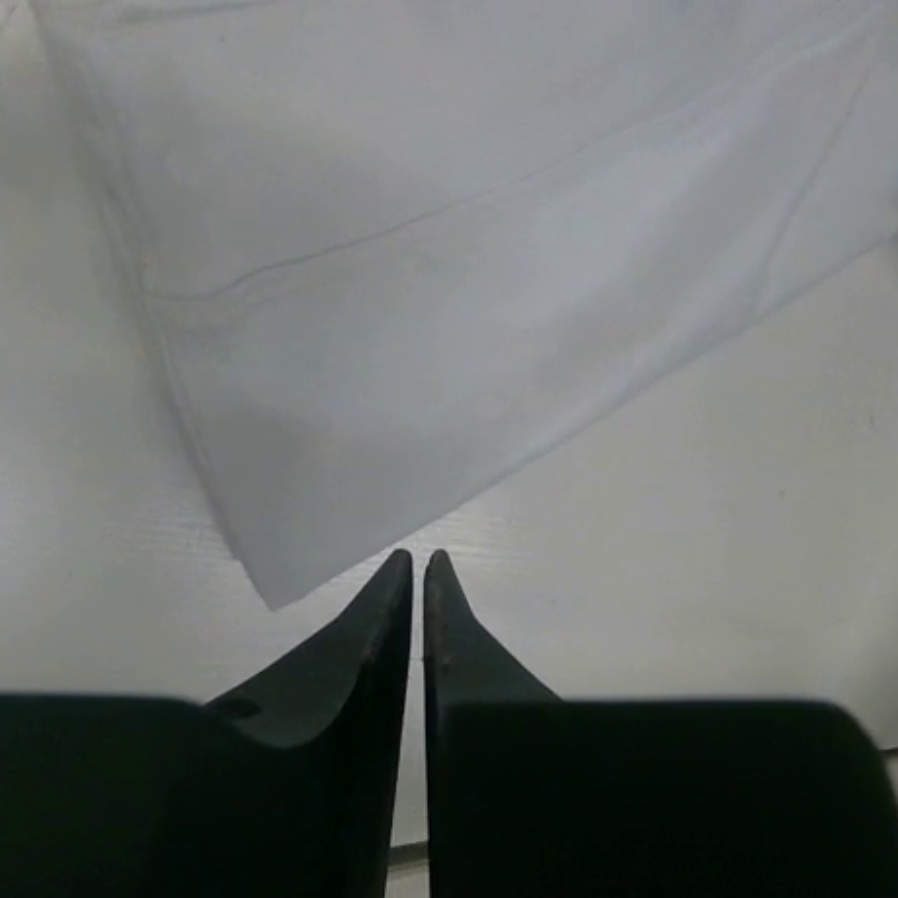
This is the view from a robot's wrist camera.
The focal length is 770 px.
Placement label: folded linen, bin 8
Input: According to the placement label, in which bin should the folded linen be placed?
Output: Bin 8
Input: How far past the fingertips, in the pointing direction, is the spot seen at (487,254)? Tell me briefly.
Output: 139 mm.
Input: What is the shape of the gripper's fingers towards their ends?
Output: They taper to narrow, rounded tips.
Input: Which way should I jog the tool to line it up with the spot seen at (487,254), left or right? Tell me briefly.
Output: Hmm, right.
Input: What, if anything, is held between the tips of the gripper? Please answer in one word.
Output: Nothing
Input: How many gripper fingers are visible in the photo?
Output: Two gripper fingers are visible.
